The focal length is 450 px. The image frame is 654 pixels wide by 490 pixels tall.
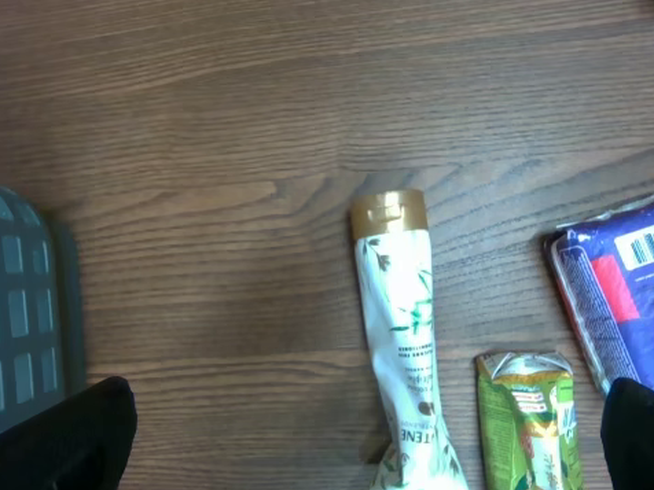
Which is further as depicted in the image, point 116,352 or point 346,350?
point 116,352

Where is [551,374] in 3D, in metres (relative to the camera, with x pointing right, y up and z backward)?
(0.131, -0.076, -0.250)

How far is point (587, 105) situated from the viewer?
11.65 inches

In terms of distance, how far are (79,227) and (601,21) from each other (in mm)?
407

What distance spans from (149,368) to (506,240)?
0.883ft

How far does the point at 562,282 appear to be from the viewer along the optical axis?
269 millimetres

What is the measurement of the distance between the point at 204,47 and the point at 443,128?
18.8cm

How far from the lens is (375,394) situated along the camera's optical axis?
0.30m

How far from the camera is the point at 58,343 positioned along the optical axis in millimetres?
299

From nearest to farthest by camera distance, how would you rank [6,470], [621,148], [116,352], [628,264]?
1. [6,470]
2. [628,264]
3. [621,148]
4. [116,352]

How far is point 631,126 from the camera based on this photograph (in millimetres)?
290

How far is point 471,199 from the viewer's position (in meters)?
0.30

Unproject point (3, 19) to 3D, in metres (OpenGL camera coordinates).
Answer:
(-0.253, 0.177, -0.368)

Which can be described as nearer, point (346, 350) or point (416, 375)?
point (416, 375)

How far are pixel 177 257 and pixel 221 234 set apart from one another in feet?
0.12

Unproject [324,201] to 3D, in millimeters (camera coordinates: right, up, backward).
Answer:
(-1, 31, -319)

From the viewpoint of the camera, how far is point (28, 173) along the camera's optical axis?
355mm

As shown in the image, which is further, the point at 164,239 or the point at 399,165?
the point at 164,239

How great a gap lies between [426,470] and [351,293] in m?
0.12

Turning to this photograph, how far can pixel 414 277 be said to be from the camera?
0.26 m

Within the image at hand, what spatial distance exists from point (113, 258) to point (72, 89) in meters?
0.14

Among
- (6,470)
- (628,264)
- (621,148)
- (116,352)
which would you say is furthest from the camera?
(116,352)

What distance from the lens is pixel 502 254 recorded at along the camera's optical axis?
0.30 m
